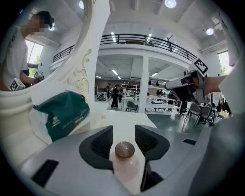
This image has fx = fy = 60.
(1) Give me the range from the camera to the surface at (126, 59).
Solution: 2.505 m
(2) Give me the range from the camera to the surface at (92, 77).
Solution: 0.384 m
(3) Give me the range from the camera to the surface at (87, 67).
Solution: 0.275 m
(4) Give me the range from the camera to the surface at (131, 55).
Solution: 1.920 m
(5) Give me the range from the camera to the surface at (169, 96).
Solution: 2.346 m
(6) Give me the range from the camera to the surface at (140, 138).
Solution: 0.075 m
